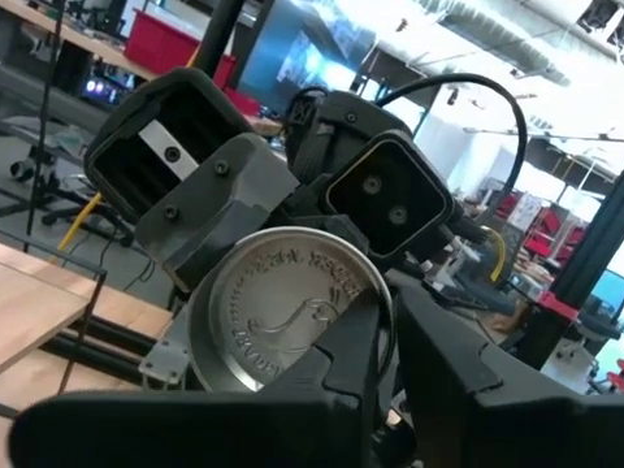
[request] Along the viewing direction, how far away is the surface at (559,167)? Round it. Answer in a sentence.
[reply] Relative to the camera, the surface at (559,167) sits at a depth of 14 feet.
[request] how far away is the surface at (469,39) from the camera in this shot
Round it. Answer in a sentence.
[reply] Seen from the camera, the surface at (469,39) lies at a depth of 14 feet.
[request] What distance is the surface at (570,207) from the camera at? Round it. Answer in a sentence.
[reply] The surface at (570,207) sits 14 feet from the camera.
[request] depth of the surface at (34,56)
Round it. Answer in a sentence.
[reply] The estimated depth of the surface at (34,56) from the camera is 8 feet.
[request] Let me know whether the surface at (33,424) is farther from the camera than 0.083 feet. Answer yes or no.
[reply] yes
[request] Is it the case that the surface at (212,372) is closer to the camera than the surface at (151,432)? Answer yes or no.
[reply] no
